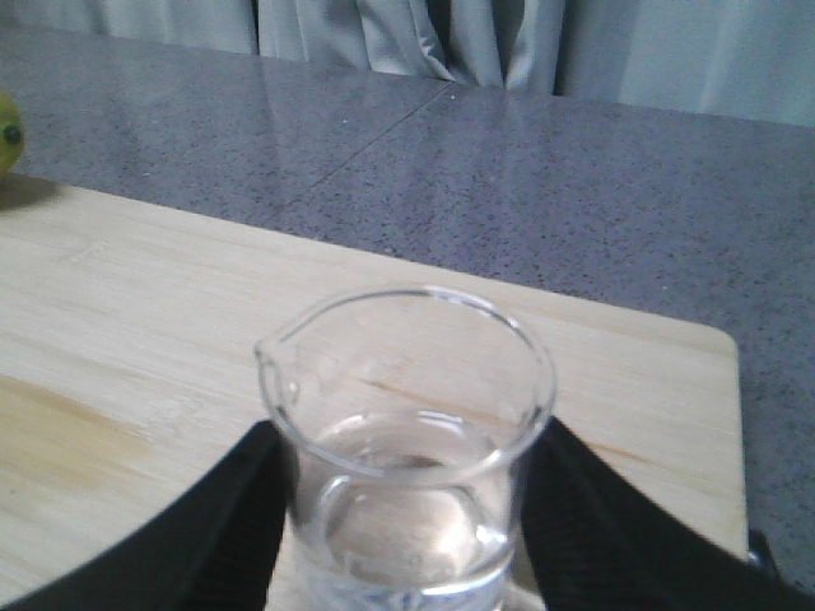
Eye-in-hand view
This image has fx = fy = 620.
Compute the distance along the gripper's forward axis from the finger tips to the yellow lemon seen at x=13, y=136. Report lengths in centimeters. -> ~18.3 centimeters
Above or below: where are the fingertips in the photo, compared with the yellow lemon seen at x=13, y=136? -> below
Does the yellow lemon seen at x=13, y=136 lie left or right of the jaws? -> left
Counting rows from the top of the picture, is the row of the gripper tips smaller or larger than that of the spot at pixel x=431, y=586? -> smaller
